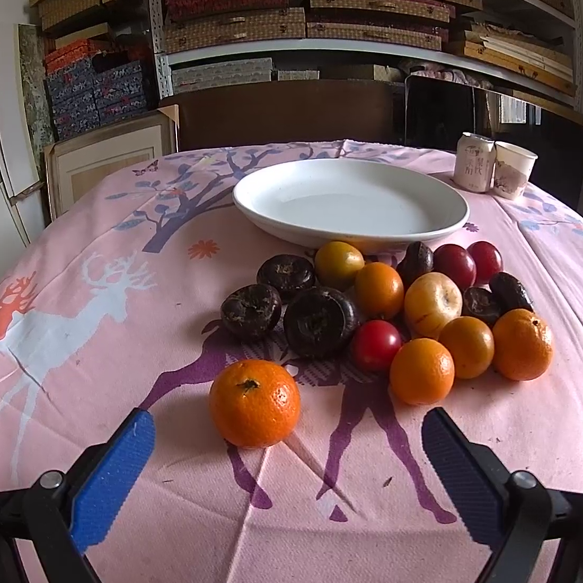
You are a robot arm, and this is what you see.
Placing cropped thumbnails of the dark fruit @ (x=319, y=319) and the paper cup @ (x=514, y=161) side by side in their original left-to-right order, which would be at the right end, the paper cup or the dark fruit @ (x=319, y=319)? The paper cup.
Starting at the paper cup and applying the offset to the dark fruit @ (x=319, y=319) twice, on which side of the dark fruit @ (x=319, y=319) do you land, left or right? Left.
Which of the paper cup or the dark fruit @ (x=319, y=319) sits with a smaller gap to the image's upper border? The paper cup.
